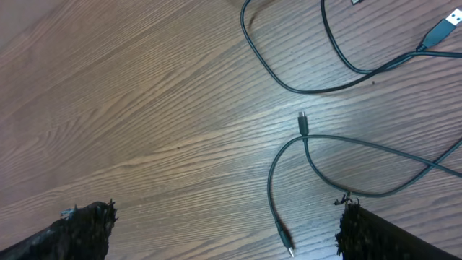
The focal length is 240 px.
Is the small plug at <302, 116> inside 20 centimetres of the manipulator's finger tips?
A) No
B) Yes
A
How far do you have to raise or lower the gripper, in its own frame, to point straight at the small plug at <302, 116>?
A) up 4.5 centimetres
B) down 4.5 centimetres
B
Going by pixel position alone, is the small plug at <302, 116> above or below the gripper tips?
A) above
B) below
A
